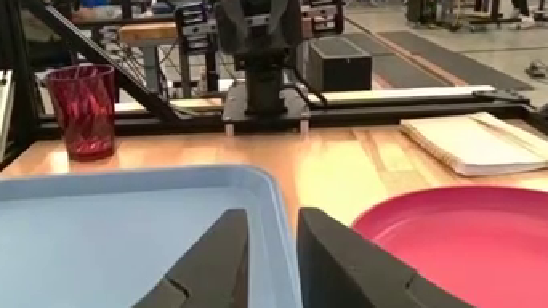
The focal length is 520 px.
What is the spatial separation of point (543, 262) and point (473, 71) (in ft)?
12.141

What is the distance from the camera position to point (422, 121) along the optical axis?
0.760m

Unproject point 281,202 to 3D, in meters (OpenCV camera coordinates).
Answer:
(0.006, 0.047, 0.506)

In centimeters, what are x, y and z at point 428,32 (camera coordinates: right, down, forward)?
(151.9, -120.2, 527.4)

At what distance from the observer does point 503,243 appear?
0.465 meters

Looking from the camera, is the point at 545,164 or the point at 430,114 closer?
the point at 545,164

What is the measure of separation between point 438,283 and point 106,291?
0.260m

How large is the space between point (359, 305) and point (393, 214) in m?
0.425

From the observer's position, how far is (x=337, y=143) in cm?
71.6

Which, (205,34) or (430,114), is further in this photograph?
(430,114)

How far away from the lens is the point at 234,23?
0.572 m

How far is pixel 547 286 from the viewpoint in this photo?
1.335ft

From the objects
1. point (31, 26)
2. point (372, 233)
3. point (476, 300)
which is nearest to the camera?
point (476, 300)

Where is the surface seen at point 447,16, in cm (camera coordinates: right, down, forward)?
(177.5, -141.2, 548.0)

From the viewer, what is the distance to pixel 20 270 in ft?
1.428

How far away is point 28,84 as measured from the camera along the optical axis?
2.504 ft

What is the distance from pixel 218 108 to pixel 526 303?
54.2cm

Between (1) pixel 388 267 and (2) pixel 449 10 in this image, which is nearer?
(1) pixel 388 267

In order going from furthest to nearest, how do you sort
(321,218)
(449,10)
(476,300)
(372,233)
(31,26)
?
(449,10) → (31,26) → (372,233) → (476,300) → (321,218)

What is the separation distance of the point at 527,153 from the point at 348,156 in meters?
0.207

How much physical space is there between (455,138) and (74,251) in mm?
484

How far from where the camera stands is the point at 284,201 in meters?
0.559

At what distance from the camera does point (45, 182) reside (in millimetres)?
568
